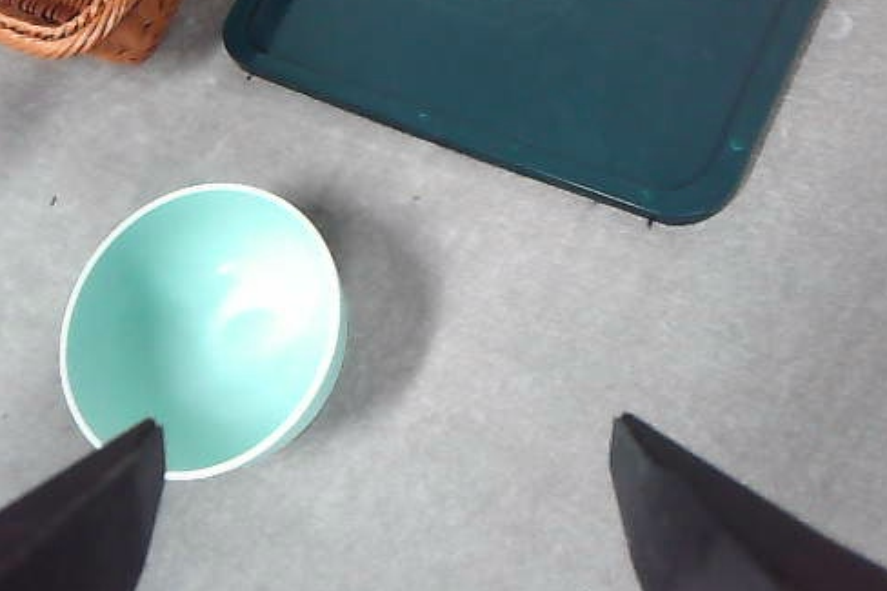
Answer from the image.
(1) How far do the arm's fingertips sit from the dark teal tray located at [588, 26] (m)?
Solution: approximately 0.301 m
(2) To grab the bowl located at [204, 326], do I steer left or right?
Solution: left
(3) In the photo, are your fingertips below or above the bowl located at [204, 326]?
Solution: below
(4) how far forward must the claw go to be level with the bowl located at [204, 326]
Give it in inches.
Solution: approximately 9.4 in
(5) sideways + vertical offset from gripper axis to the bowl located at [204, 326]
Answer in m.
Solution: 0.085 m left, then 0.100 m down
